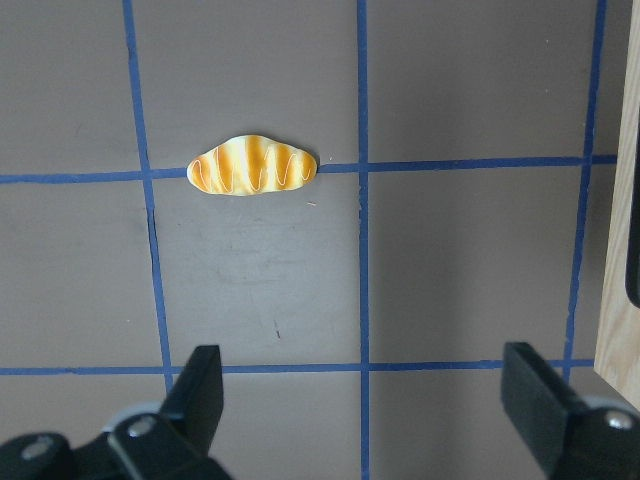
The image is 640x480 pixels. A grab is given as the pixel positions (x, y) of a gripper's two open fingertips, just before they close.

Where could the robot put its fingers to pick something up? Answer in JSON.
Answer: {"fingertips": [[245, 125], [258, 202]]}

